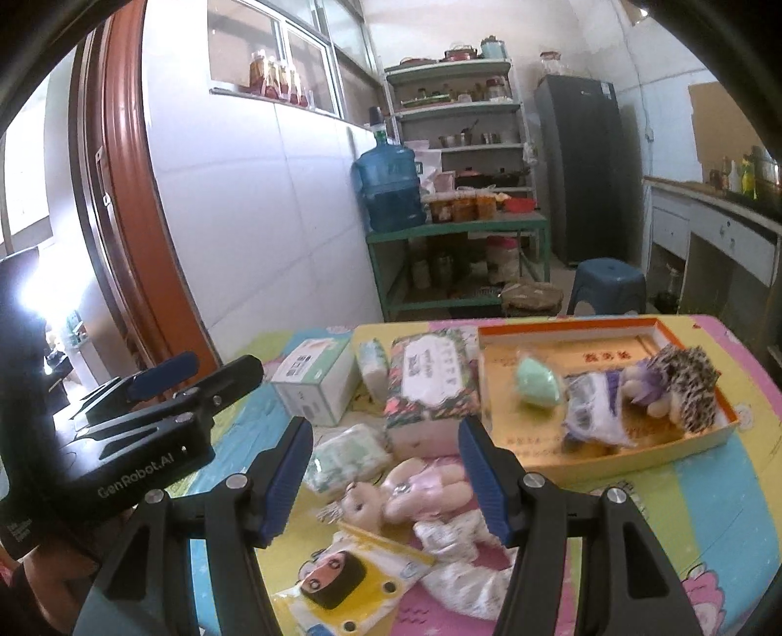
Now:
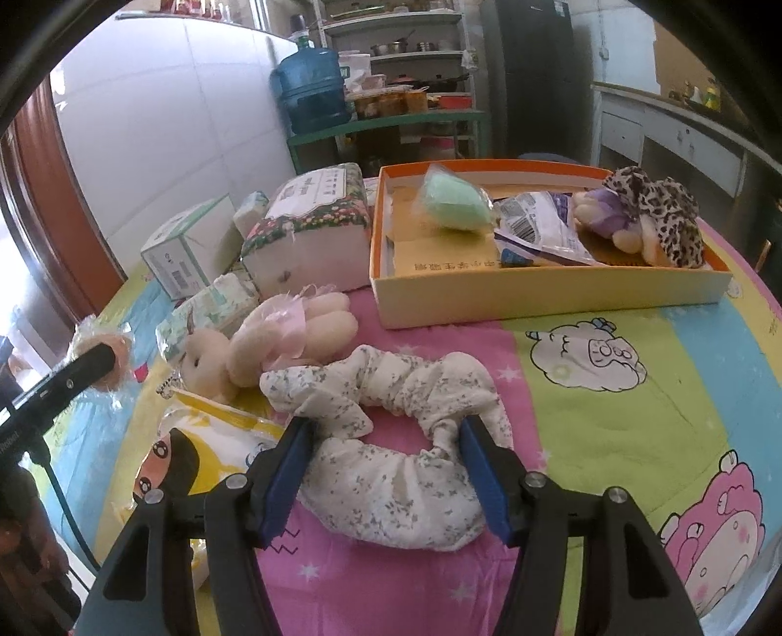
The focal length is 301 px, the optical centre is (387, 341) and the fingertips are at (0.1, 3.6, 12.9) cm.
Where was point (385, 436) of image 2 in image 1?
[484, 558]
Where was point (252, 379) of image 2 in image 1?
[402, 522]
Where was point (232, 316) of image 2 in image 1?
[375, 468]
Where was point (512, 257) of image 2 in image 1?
[572, 438]
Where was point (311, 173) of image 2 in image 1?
[425, 341]
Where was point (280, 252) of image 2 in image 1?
[416, 428]
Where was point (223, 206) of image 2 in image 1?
[346, 352]
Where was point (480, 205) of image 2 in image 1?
[555, 393]
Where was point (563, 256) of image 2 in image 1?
[606, 441]
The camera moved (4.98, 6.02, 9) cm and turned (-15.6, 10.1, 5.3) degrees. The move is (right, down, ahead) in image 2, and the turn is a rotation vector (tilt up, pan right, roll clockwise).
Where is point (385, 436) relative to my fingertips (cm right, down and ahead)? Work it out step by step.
Same point in image 1: (484, 558)
Lens distortion: too large to triangulate
Depth ~ 12.5 cm
Right of the camera ~ -0.1 cm
Down from the camera ~ 4.1 cm
Offset = (right, down, depth) - fingertips = (-0.1, 4.1, 12.5) - (0.1, 3.6, 12.9) = (-0.2, 0.5, -0.4) cm
Between the fingers? yes
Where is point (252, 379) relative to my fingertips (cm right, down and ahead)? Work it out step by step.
Same point in image 1: (402, 522)
Lens distortion: too large to triangulate
Depth ~ 13.7 cm
Right of the camera ~ -6.6 cm
Down from the camera ~ 1.9 cm
Offset = (right, down, depth) - fingertips = (-6.6, 1.9, 13.7) - (0.1, 3.6, 12.9) = (-6.7, -1.7, 0.8) cm
Between the fingers? no
